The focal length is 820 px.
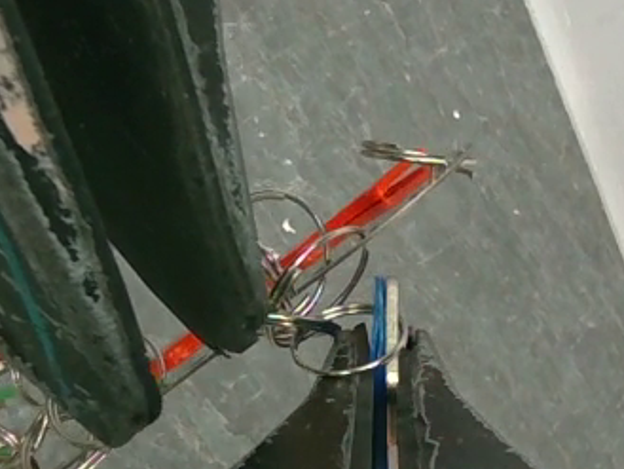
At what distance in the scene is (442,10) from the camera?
696 millimetres

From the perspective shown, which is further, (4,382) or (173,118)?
(4,382)

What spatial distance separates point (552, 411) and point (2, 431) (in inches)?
16.84

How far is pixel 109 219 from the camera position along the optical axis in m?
0.118

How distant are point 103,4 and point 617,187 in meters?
0.744

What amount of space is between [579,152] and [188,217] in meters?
0.712

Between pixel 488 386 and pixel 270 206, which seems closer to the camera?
pixel 270 206

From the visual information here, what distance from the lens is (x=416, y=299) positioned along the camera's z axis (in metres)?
0.608

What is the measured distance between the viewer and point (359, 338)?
0.444ft

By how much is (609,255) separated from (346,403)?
0.704 m

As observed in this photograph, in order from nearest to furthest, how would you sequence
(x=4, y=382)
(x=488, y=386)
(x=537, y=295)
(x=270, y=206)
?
(x=4, y=382), (x=270, y=206), (x=488, y=386), (x=537, y=295)

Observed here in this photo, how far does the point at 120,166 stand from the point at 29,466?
0.369 meters

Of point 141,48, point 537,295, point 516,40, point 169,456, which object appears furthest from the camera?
point 516,40

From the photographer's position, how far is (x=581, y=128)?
769 mm

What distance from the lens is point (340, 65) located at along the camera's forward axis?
618 mm

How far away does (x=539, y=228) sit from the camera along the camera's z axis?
0.704 meters

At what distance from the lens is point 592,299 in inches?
28.50

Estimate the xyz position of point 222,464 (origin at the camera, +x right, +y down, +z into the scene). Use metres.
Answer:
(-0.052, 0.137, 0.494)

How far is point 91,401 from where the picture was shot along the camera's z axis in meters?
0.103

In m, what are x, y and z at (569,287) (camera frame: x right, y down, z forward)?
(0.231, 0.047, 0.711)

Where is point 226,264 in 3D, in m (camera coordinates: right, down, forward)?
(-0.011, 0.004, 0.109)

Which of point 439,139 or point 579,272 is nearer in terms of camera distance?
point 439,139

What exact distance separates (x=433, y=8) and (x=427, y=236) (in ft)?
0.665
